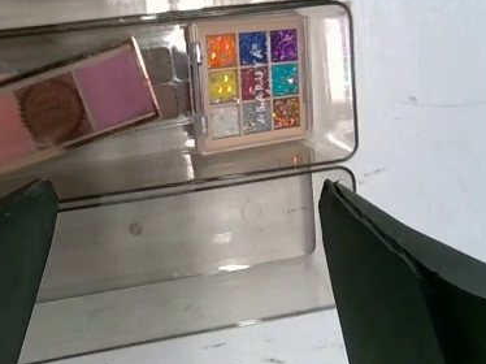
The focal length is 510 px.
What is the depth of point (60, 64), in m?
0.261
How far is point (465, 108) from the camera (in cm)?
32.7
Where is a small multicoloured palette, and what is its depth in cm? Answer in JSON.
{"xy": [247, 83], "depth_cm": 28.2}
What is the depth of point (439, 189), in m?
0.336
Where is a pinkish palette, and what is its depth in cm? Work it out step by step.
Position in the image: (52, 107)
Opposite edges: (36, 69), (65, 150)
Span in the image = √((65 − 36)² + (150 − 69)²) = 86 px
Real span ≈ 4.4 cm
Depth = focal length × real span ÷ span in the image = 510 × 4.4 ÷ 86 = 26.1 cm
